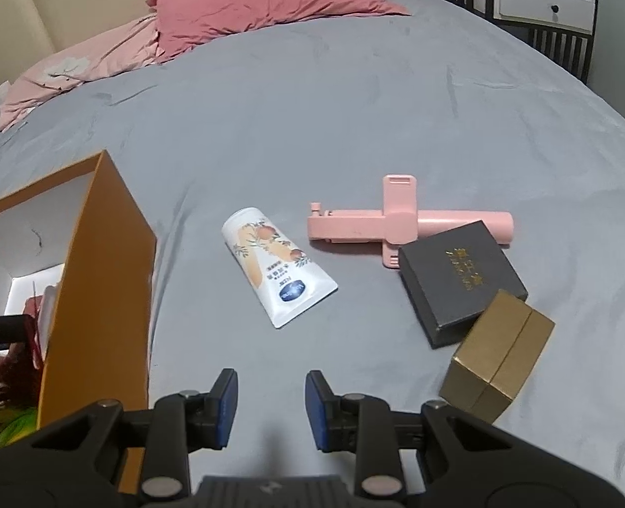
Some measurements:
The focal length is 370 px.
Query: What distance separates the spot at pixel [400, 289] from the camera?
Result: About 295 mm
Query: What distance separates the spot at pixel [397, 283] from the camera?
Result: About 299 mm
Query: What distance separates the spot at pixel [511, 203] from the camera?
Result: About 344 mm
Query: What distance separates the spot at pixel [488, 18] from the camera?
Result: About 905 mm
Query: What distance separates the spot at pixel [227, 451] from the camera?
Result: About 227 mm
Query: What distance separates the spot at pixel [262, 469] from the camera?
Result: About 217 mm
